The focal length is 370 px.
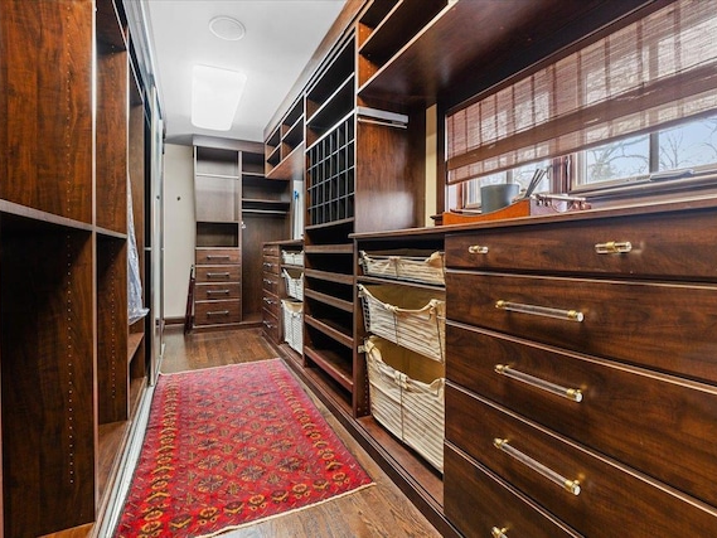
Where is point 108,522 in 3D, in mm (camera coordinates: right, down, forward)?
(-820, 831, 1177)

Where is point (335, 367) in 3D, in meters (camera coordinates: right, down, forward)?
(-0.14, 0.62, 2.29)

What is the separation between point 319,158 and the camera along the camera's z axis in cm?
267

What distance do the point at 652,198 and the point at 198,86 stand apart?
3079 mm

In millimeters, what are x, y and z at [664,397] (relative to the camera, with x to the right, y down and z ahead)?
(541, 227, 665)

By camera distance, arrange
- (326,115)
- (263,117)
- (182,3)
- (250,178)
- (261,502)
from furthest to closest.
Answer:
(250,178)
(263,117)
(326,115)
(182,3)
(261,502)

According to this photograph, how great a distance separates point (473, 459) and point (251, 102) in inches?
137

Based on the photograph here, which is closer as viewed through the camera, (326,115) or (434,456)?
(434,456)

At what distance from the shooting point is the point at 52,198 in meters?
0.99

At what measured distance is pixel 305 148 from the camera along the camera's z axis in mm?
2836

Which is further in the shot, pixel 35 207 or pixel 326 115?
pixel 326 115

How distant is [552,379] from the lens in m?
0.86

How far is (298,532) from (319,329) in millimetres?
1376

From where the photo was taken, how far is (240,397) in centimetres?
233

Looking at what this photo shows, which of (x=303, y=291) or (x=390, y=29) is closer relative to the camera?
(x=390, y=29)

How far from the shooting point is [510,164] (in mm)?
1576

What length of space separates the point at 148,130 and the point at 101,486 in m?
2.30

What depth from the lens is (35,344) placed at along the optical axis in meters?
1.01

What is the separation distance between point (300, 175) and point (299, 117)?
101cm

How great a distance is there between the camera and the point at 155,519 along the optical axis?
4.15ft

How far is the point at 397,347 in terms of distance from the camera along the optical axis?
2025 millimetres

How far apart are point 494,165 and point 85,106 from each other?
1533 millimetres

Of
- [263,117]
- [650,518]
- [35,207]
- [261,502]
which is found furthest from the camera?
[263,117]
